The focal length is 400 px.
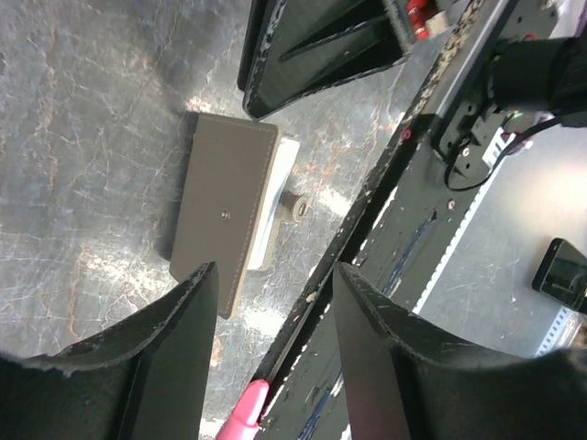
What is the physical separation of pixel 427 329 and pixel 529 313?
598 mm

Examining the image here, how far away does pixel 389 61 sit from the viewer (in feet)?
0.566

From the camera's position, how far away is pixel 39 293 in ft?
0.756

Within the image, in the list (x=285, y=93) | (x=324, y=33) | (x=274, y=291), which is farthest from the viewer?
(x=274, y=291)

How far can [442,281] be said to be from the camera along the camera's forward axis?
444mm

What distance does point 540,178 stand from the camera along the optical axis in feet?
1.643

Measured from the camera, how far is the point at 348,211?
348 millimetres

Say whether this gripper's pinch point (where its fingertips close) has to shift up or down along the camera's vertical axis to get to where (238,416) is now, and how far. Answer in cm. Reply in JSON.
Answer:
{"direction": "down", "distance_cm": 15.0}

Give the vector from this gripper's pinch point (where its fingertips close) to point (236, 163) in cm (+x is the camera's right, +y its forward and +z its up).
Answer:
(-2.5, 6.9, 5.0)

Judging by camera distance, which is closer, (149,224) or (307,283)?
(149,224)

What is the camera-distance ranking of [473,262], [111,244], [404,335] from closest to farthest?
1. [404,335]
2. [111,244]
3. [473,262]

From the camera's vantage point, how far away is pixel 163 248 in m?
0.265

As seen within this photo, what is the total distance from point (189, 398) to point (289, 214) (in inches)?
8.31

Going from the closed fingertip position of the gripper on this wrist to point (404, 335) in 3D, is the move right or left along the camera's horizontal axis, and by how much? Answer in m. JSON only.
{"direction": "right", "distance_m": 0.030}

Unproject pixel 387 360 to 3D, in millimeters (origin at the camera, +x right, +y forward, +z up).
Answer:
(18, 75, -27)

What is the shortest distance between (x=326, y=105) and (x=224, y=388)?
242mm

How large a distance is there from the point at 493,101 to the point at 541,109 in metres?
0.043

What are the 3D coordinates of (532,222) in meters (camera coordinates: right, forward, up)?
(0.307, 0.519, -0.003)

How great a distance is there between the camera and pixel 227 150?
0.736 ft

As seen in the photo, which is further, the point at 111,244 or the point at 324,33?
the point at 111,244

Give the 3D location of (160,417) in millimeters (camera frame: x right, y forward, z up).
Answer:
(-25, 75, -38)

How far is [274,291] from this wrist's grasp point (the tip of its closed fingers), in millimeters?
181

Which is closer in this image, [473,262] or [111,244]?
[111,244]

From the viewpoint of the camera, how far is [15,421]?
0.126ft

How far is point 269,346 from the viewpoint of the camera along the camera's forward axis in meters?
0.338

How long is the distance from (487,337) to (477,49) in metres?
0.367

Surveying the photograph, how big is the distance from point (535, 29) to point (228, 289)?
40.6 cm
